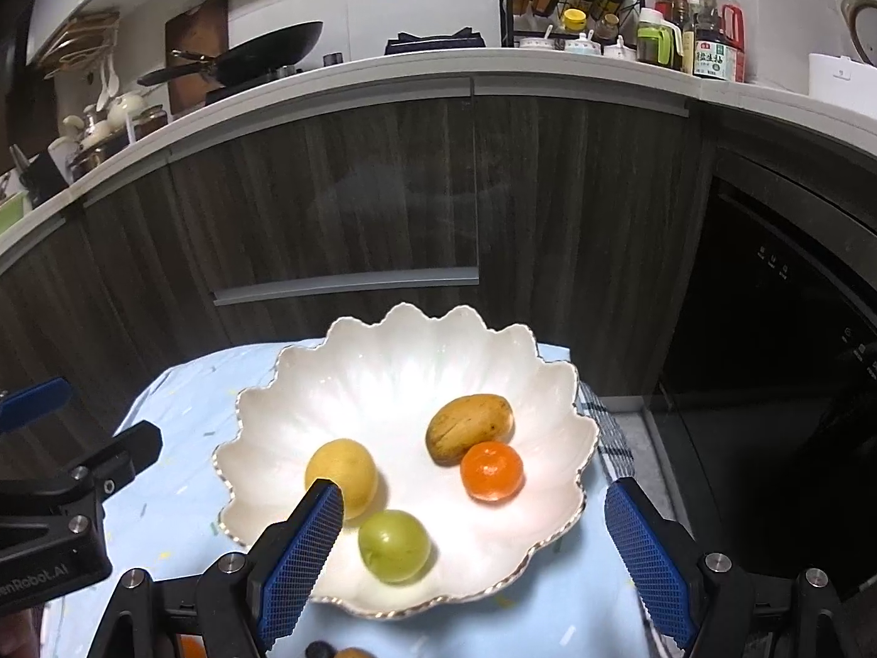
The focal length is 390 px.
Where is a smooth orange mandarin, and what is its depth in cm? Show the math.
Pixel: (490, 466)
Edge pixels: (461, 477), (522, 465)
Size in pixels = sqrt((522 - 461)^2 + (477 - 465)^2) = 62 px
Physical size: about 4.5 cm
Depth = focal length * physical size / size in pixels = 390 * 4.5 / 62 = 28.3 cm
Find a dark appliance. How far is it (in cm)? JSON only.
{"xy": [783, 483], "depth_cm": 39.0}
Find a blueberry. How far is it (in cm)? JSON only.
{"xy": [319, 653], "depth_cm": 19.1}
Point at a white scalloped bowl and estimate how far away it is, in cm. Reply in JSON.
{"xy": [375, 384], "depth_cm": 37.1}
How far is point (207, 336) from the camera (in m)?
0.77
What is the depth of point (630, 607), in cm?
21.2
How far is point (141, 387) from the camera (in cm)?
81.5
